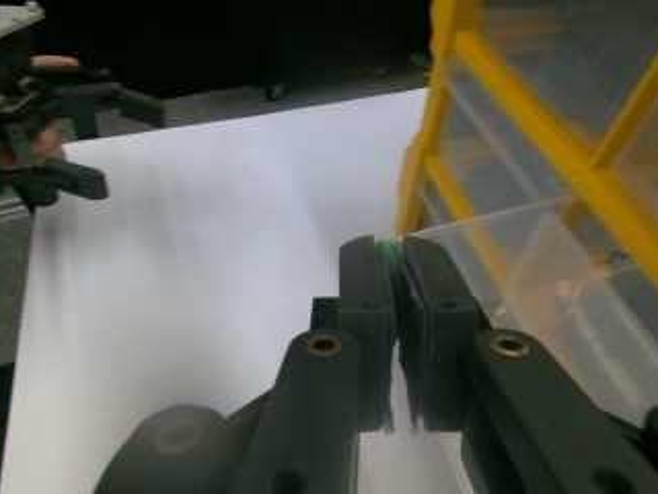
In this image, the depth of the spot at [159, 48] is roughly one hundred forty-two centimetres.
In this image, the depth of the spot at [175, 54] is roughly one hundred forty-four centimetres.
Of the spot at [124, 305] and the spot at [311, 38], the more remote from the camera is the spot at [311, 38].
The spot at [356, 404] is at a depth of six centimetres.
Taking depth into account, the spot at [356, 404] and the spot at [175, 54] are one hundred sixty centimetres apart.
